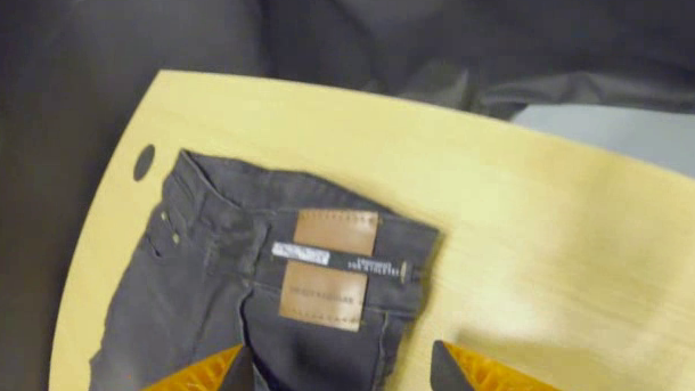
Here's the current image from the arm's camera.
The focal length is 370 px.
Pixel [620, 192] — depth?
0.147 m
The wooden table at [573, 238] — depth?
0.155 m
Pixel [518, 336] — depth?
0.154 m
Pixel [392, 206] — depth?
0.218 m
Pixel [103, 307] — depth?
0.407 m
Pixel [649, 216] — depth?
0.135 m
